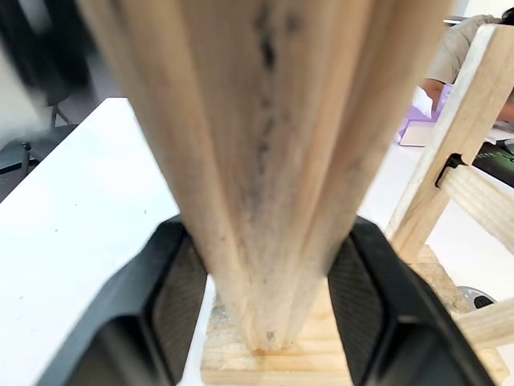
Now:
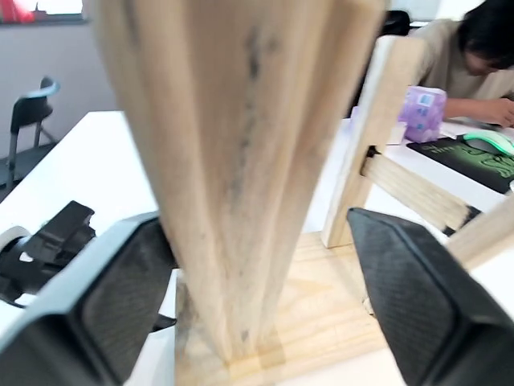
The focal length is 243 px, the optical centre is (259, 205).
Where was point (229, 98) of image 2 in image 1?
moved
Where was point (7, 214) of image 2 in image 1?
[24, 201]
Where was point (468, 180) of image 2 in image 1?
out of view
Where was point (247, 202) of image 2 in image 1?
moved
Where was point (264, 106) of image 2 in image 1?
moved
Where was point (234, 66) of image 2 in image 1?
moved
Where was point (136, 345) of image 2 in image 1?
on the gripper
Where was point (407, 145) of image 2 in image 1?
hidden
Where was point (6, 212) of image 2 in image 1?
[23, 199]
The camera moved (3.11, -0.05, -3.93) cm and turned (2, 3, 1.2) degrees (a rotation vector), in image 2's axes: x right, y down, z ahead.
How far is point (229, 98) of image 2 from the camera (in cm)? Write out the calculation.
In image 1: it moved, so can't triangulate
Depth by eye ≈ 4.5 cm
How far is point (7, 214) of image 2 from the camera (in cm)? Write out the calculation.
In image 1: (24, 201)
Lens distortion: small
With the camera's turn undone = (24, 201) rotated by (-2, -3, -1.2) degrees = (-2, 215)
Shift in x = -2 - 7 = -9 px, too small to triangulate
Depth by eye ≈ 36.5 cm
